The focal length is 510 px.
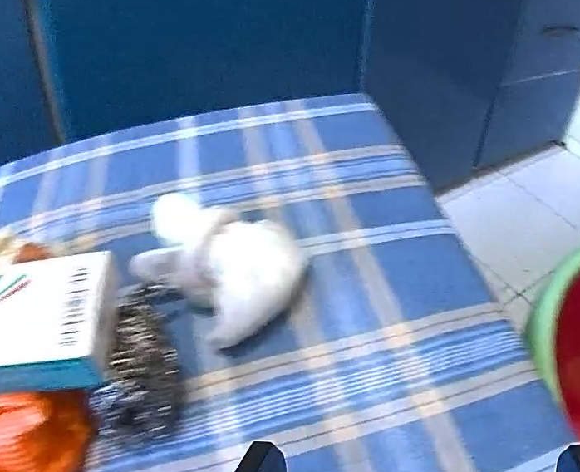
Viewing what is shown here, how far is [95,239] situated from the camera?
299mm

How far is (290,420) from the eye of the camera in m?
0.207

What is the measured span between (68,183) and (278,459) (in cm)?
29.8

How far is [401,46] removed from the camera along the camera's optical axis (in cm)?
82.0

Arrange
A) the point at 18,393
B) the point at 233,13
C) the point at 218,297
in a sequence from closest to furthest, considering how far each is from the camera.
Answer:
the point at 18,393 < the point at 218,297 < the point at 233,13

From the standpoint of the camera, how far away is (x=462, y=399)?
0.682 ft

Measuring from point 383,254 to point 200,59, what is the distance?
1.586ft

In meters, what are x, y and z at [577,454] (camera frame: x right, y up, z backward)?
(0.059, -0.046, -0.088)

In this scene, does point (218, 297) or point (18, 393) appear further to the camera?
point (218, 297)

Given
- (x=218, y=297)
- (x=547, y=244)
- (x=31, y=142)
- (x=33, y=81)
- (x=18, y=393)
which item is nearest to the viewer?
(x=18, y=393)

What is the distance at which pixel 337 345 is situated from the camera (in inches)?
9.22

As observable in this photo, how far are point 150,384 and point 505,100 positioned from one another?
1092mm

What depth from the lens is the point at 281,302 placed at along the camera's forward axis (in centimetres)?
23.7

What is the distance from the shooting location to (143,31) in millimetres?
584

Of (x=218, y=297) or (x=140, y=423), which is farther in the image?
(x=218, y=297)

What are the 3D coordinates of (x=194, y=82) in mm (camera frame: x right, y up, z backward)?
(-136, 206, -667)

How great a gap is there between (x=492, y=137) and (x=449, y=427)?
107.0cm

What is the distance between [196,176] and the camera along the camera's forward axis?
1.109ft

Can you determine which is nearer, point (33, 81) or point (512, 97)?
point (33, 81)

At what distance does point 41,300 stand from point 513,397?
205 millimetres

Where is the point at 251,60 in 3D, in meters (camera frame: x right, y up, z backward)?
(-0.064, 0.246, -0.695)

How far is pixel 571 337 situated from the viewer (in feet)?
1.074

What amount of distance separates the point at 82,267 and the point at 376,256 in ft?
0.504
